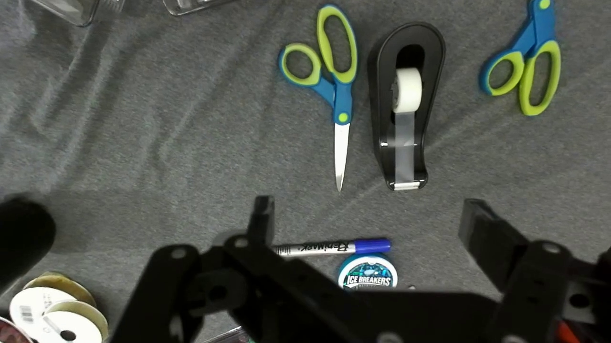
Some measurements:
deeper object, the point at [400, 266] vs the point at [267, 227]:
the point at [400, 266]
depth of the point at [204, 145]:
41 centimeters
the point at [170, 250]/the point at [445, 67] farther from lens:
the point at [445, 67]
